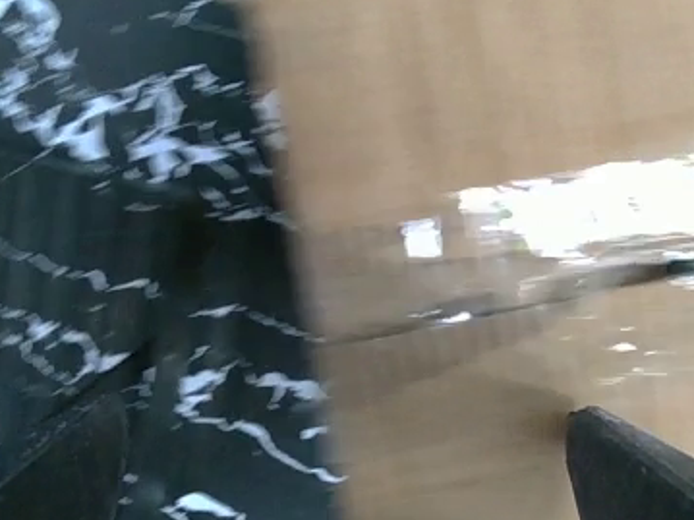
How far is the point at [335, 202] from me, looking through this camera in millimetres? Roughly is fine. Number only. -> 148
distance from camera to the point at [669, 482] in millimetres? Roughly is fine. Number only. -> 99
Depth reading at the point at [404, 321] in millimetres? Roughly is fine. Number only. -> 149
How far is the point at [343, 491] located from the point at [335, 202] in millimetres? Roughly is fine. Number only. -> 60
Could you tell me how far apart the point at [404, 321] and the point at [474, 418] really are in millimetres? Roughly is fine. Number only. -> 24
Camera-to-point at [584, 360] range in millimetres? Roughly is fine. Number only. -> 148
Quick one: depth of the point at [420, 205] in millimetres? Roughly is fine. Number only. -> 147
